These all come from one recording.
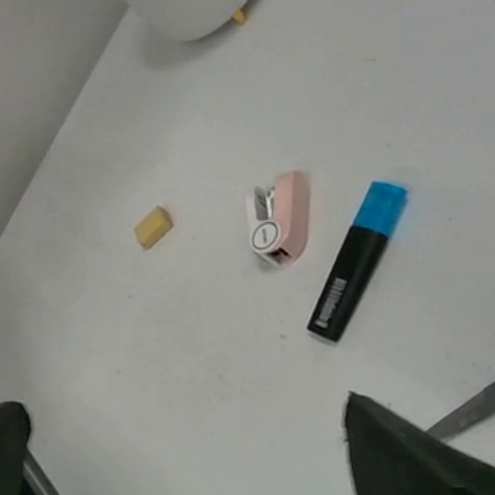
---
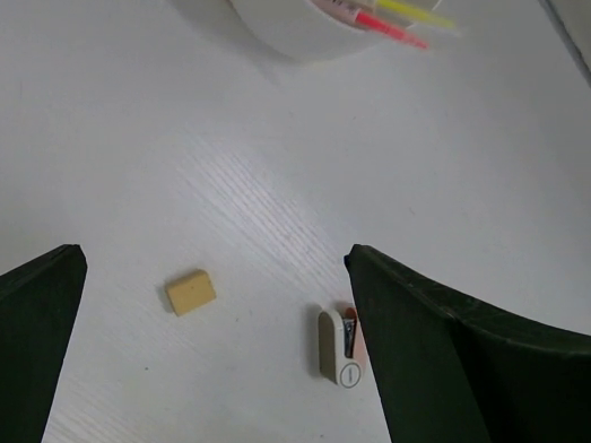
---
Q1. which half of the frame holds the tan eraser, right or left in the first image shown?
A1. Left.

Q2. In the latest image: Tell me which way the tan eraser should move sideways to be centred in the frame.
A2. Right.

